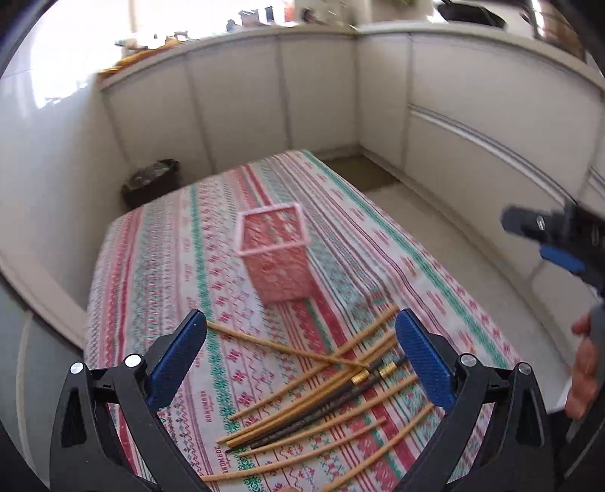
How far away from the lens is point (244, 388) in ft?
0.73

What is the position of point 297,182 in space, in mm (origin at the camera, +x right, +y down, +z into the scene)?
(-11, -149, 521)

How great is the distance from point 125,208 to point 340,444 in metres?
1.03

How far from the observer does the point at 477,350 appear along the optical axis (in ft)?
0.69

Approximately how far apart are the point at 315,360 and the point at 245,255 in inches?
5.58

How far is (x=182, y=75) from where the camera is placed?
695mm

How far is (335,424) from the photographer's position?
187 mm

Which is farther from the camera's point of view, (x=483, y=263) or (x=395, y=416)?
(x=483, y=263)

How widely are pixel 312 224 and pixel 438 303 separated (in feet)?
0.82

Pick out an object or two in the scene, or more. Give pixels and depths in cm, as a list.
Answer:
- pink holder [278, 254]: 26.1 cm
- striped cloth [159, 288]: 33.3 cm

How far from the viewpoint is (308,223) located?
1.371 feet

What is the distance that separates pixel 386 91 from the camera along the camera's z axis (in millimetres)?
830

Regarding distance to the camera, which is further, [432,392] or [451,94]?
[451,94]

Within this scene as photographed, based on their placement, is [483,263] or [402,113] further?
[402,113]

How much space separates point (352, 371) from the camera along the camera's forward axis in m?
0.23

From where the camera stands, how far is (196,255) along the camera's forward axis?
381 mm

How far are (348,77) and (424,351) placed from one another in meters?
1.28

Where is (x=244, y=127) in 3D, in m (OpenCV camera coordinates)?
(-0.275, -0.569, 0.981)
